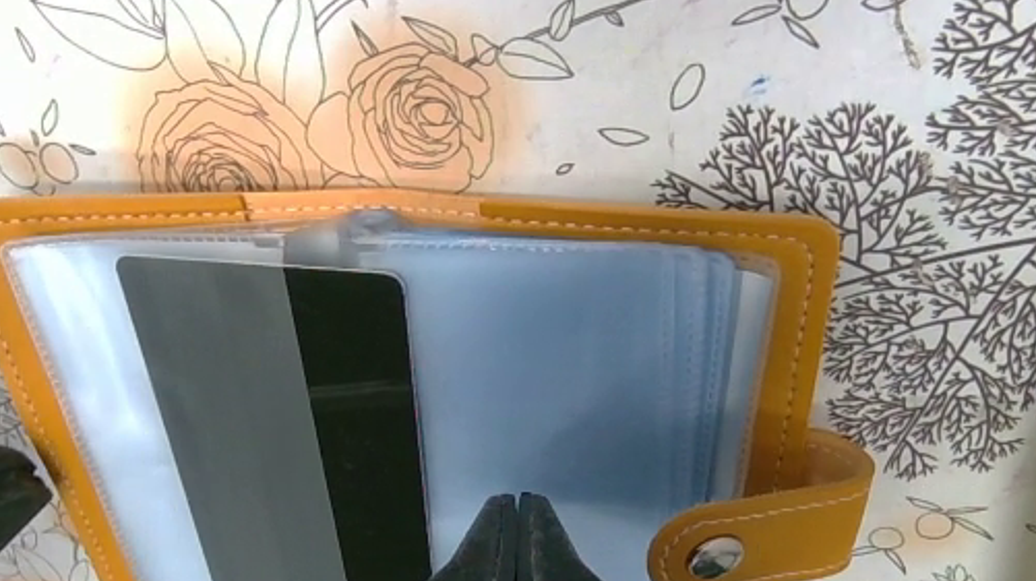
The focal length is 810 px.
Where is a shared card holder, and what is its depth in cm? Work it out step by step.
Position in the image: (273, 391)
Opposite edges: (8, 384), (846, 440)
Size in the image = √((846 - 8)² + (440 - 384)²) = 840 px
True size ≈ 16.3 cm
Depth = focal length × true size / size in the image = 810 × 16.3 / 840 = 15.7 cm
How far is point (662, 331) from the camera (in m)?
0.131
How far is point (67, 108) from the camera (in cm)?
15.2
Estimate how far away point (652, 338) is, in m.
0.132
